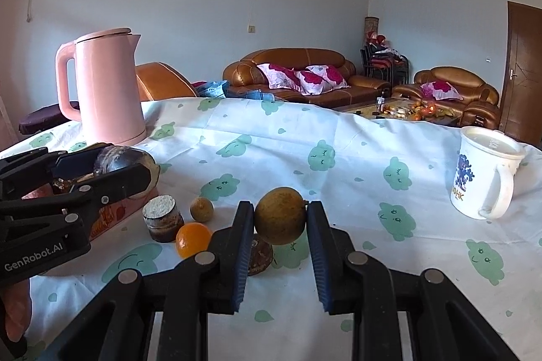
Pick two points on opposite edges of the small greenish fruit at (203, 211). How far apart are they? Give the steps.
Actual span ≈ 2.6 cm
Opposite edges: (193, 201), (211, 219)
Span in the image = √((211 − 193)² + (219 − 201)²) = 25 px
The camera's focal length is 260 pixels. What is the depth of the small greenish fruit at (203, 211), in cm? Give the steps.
Distance = focal length × actual span / span in the image = 260 × 2.6 / 25 = 27.0 cm
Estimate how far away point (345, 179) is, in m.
0.347
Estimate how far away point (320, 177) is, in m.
0.347
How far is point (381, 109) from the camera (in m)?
1.851
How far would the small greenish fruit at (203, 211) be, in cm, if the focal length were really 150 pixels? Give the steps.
Distance = focal length × actual span / span in the image = 150 × 2.6 / 25 = 15.6 cm
